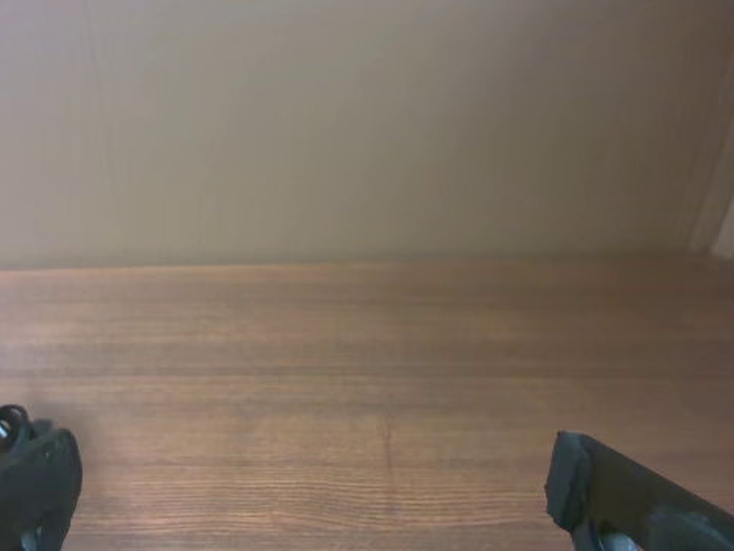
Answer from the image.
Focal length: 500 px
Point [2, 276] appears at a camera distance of 570 mm.
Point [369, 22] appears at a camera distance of 531 mm.
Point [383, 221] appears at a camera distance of 631 mm.
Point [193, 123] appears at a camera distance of 552 mm.
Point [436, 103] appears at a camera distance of 576 mm.
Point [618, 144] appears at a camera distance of 624 mm.
